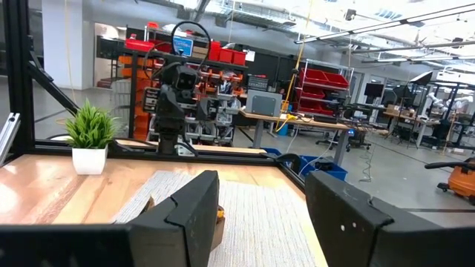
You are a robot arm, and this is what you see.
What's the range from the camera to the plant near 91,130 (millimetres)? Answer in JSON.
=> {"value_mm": 541}
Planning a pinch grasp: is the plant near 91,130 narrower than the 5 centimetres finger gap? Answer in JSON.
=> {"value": false}
